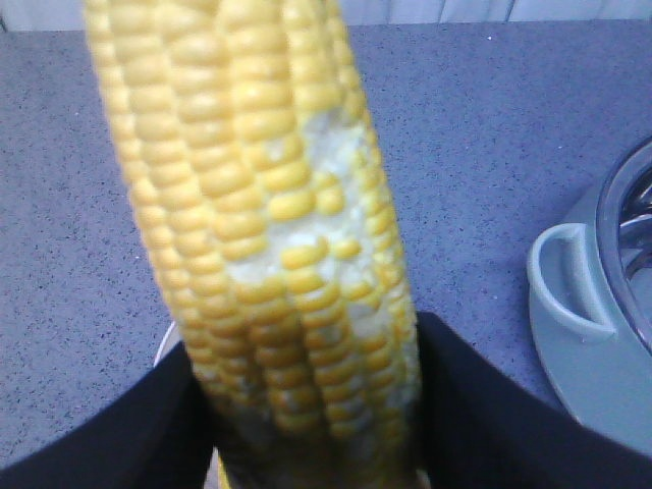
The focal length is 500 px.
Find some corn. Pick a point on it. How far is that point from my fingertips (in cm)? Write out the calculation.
Where the fingertips would meet: at (312, 350), depth ≈ 12.0 cm
Corn: at (248, 152), depth ≈ 7.4 cm
Ahead = object depth - fingertip depth = 7.4 - 12.0 = -4.6 cm
Right of the fingertips ≈ -1.0 cm
Down from the fingertips ≈ -4.1 cm
Straight-line distance = sqrt(ahead^2 + right^2 + down^2) = sqrt((-4.6)^2 + (-1.0)^2 + (-4.1)^2) = 6.2 cm
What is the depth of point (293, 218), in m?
0.078
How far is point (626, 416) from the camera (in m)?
0.314
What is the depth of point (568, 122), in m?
0.512
